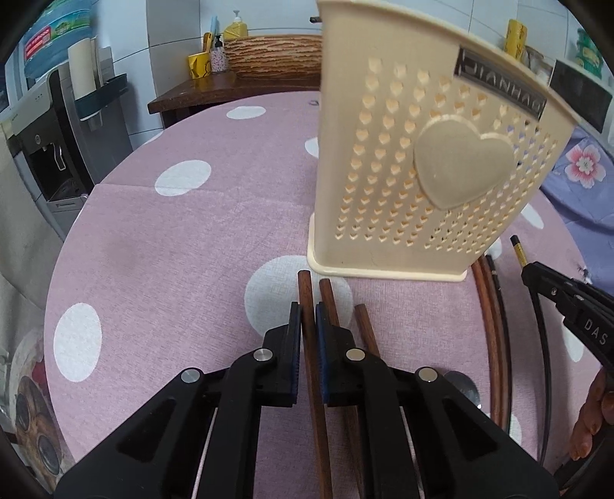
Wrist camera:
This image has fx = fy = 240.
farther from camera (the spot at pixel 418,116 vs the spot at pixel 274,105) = the spot at pixel 274,105
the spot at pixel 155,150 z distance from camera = 273mm
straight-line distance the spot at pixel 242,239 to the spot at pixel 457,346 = 179mm
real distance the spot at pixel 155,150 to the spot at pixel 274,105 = 229mm
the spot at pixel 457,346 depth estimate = 130mm
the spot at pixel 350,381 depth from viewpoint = 69mm
